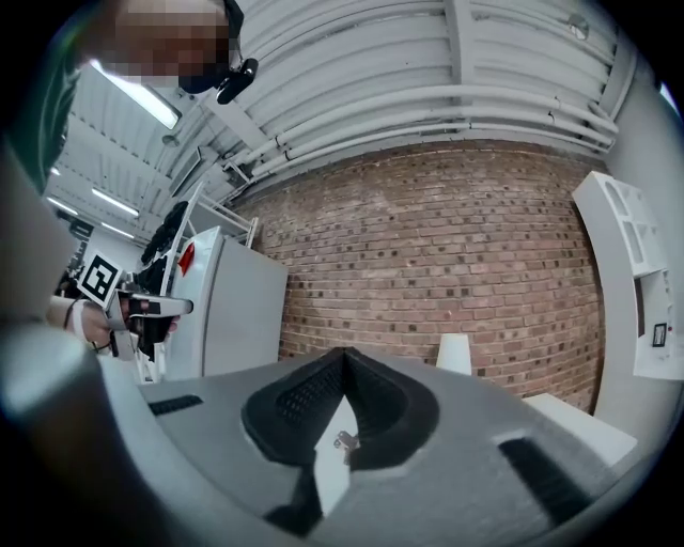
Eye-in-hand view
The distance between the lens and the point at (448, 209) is 84.1 cm.
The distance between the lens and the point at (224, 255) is 64.6 cm.
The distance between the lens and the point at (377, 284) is 89.1 cm.
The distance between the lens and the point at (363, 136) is 107.2 cm.
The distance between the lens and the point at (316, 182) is 135.2 cm.
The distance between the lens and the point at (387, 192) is 103.5 cm.
